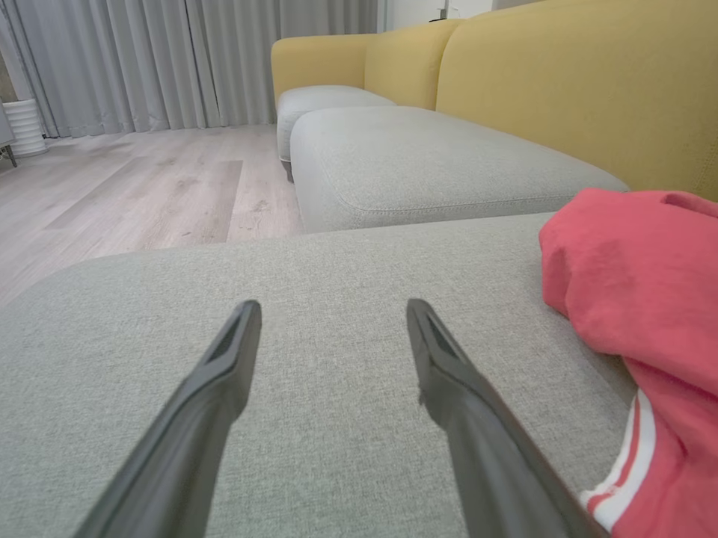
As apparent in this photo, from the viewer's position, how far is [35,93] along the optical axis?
9.338 feet

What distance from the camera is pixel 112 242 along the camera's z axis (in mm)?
1221

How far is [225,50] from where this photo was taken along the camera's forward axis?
10.137 feet

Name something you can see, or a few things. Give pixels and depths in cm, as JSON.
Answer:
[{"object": "garment", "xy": [692, 314], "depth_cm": 16.5}]

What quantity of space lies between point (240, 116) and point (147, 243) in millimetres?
2535

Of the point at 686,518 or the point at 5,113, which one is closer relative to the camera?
the point at 686,518

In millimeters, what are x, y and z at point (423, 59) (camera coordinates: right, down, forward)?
(275, -899, 1610)

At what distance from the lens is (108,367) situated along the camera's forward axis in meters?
0.218

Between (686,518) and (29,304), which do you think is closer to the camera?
(686,518)

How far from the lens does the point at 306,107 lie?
166.2 cm

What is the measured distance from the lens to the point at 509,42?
3.593 ft

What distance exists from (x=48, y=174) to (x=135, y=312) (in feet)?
8.086

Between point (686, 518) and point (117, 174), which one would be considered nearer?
point (686, 518)

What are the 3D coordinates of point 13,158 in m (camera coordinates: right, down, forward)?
(-2.229, -0.725, 2.161)

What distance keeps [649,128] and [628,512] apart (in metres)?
0.793

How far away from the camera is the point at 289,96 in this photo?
2132mm

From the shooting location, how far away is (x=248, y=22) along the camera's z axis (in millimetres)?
3035

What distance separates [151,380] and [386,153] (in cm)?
66.0
